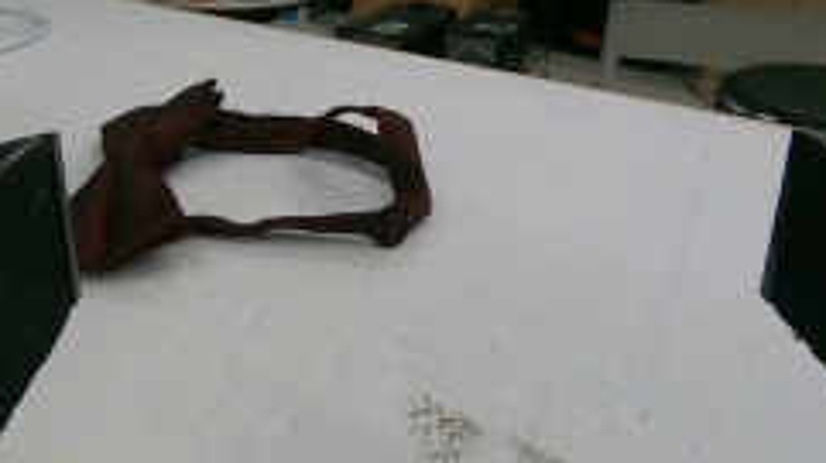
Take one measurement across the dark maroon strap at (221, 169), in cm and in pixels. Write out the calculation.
Actual size ≈ 11.7 cm
Edge pixels: (90, 180), (415, 153)
Size in pixels = √((415 - 90)² + (180 - 153)²) = 326 px
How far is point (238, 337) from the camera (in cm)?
21.1
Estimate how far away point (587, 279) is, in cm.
24.4
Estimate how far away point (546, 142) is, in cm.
35.3
